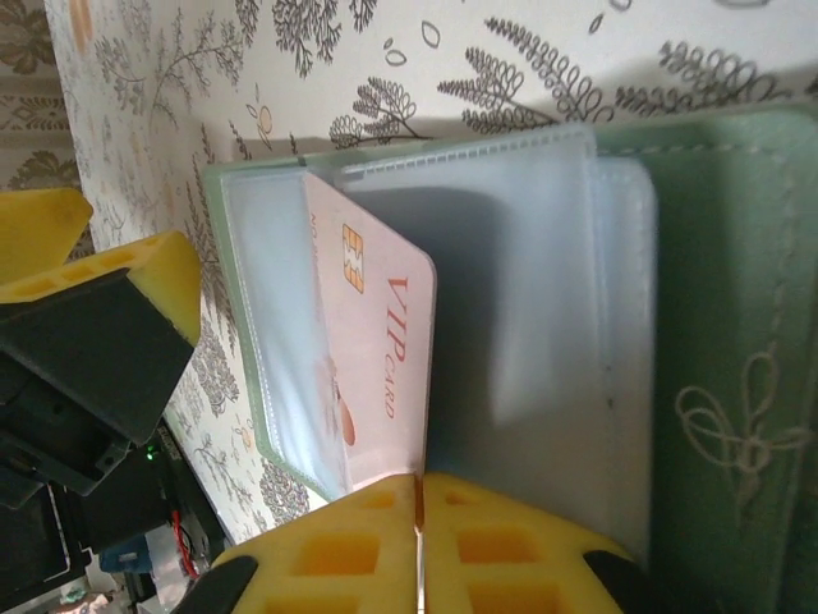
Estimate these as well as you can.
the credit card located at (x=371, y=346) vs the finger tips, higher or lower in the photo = higher
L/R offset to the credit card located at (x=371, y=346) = left by 0.9 centimetres
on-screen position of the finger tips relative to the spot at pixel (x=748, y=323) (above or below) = below
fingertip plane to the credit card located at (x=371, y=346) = 1.6 centimetres
